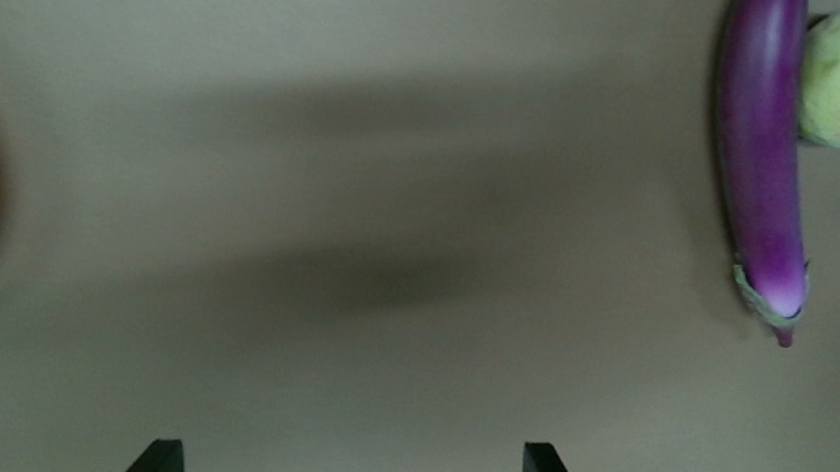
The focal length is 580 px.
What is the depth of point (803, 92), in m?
0.310
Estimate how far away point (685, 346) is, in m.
0.398
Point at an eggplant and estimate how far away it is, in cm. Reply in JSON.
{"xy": [765, 142], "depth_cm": 31.2}
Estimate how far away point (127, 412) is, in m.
0.352
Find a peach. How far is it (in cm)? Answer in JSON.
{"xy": [834, 76], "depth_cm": 29.3}
